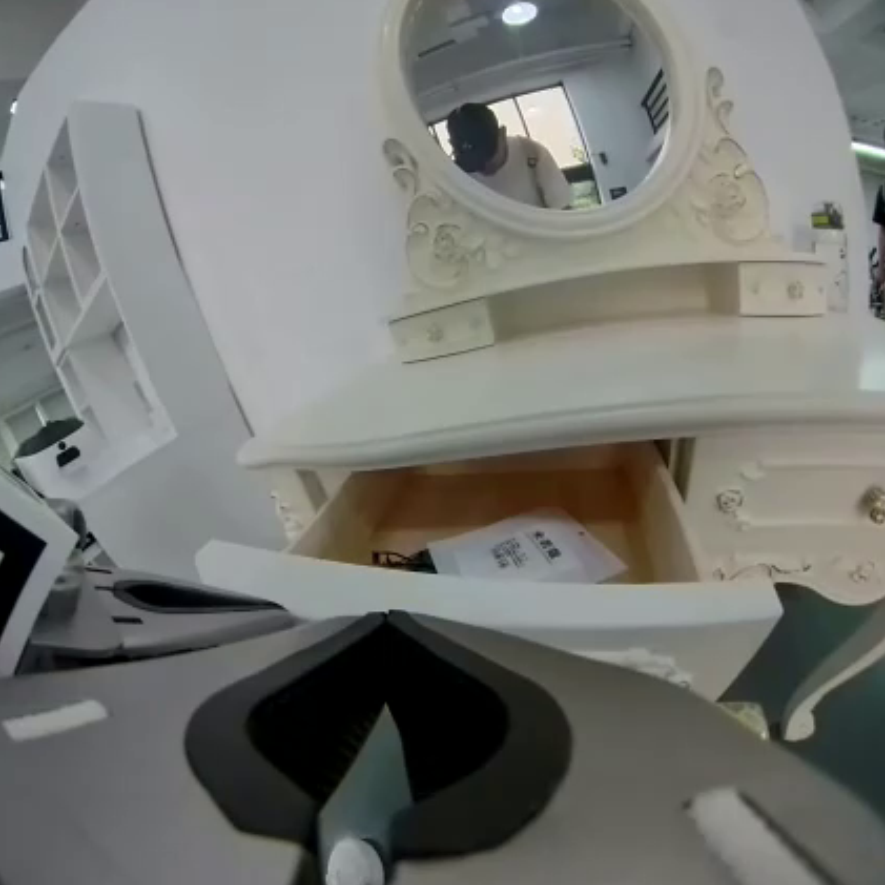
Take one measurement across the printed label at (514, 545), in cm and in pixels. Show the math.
True size ≈ 16.6 cm
Edge pixels: (429, 545), (602, 545)
Size in pixels = 602 - 429 = 173 px
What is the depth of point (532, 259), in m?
0.470
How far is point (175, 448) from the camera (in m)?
0.804
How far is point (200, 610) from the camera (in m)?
0.117
